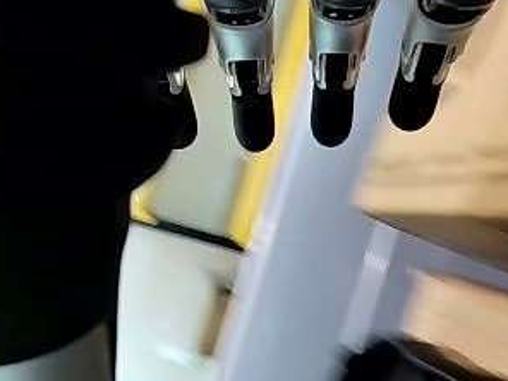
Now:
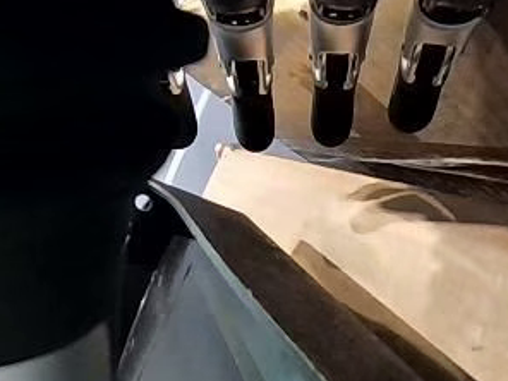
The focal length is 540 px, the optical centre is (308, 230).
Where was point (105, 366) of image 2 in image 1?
on the gripper
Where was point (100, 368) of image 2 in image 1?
on the gripper
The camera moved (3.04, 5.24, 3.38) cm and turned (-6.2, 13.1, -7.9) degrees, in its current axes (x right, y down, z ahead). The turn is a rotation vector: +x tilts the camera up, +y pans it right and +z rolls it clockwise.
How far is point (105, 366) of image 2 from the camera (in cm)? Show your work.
Match in image 1: it moves with the camera, so can't triangulate
Depth ≈ 7.8 cm
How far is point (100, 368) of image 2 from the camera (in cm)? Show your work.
Match in image 1: it moves with the camera, so can't triangulate
Depth ≈ 7.7 cm
